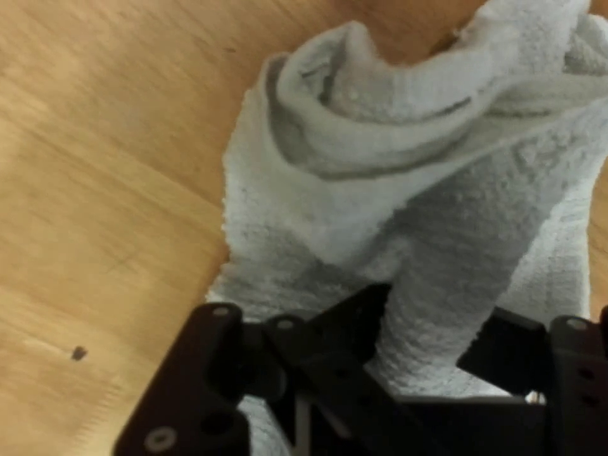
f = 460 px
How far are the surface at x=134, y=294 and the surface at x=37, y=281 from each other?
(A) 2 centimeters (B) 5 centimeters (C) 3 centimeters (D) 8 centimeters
(C) 3 centimeters

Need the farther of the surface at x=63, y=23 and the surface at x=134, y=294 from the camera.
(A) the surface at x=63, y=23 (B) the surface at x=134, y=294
(B) the surface at x=134, y=294

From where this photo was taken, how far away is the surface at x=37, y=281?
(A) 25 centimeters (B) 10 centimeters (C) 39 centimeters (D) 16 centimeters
(D) 16 centimeters

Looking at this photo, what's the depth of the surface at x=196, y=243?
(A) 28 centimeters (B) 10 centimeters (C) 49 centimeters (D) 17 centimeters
(D) 17 centimeters

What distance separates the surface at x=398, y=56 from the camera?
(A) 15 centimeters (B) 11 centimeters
(A) 15 centimeters

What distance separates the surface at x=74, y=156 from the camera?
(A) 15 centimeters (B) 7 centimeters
(A) 15 centimeters

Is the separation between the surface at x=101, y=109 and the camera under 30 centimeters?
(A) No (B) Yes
(B) Yes

